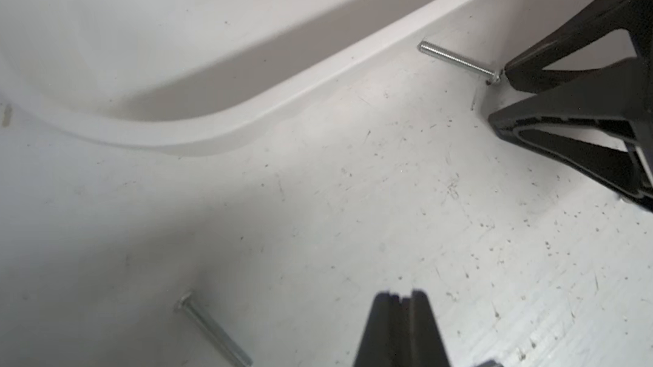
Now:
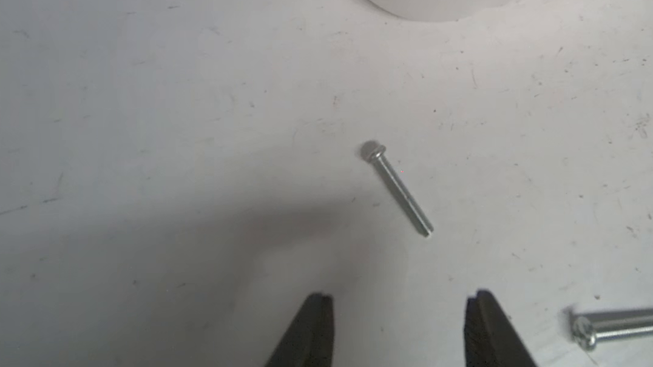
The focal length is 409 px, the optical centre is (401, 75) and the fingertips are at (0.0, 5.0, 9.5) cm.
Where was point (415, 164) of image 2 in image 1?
[227, 300]
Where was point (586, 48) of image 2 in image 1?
[393, 125]
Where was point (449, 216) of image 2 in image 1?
[267, 343]
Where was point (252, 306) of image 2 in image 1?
out of view
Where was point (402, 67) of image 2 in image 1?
[202, 201]
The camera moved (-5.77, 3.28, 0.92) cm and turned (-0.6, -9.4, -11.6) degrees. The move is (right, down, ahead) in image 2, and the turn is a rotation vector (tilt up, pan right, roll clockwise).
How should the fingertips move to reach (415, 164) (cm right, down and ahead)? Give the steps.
Match in image 1: (227, 300)
Lens distortion: small
Corrected for the turn = (227, 300) rotated by (0.6, 9.4, 11.6) degrees = (264, 251)
Parallax in x = 264 - 415 = -151 px
Pixels from centre = 264 - 401 = -137 px
Depth = (focal length · move right - pixels from centre · move ahead) / parallax = (409 · (-5.77) - (-137) · 0.92) / (-151) = (-2359.93 - (-126.04)) / (-151) = -2233.89 / (-151) = 14.8 cm
Right of the camera ≈ 0.5 cm
Down from the camera ≈ 3.0 cm
From the fingertips = (right, down, depth) - fingertips = (0.5, 3.0, 14.8) - (0.0, 5.0, 9.5) = (0.5, -2.0, 5.3) cm
Would the fingertips close on that exact spot? no
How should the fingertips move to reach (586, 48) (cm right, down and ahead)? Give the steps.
Match in image 1: (393, 125)
Lens distortion: small
Corrected for the turn = (393, 125) rotated by (0.6, 9.4, 11.6) degrees = (450, 125)
Parallax in x = 450 - 586 = -136 px
Pixels from centre = 450 - 401 = 49 px
Depth = (focal length · move right - pixels from centre · move ahead) / parallax = (409 · (-5.77) - 49 · 0.92) / (-136) = (-2359.93 - 45.08) / (-136) = -2405.01 / (-136) = 17.7 cm
Right of the camera = (x - centre x) · depth / focal length = (586 - 401) · 17.7 / 409 = 8.0 cm
Down from the camera = (y - centre y) · depth / focal length = (48 - 75) · 17.7 / 409 = -1.2 cm
From the fingertips = (right, down, depth) - fingertips = (8.0, -1.2, 17.7) - (0.0, 5.0, 9.5) = (8.0, -6.2, 8.2) cm
Would the fingertips close on that exact spot? no
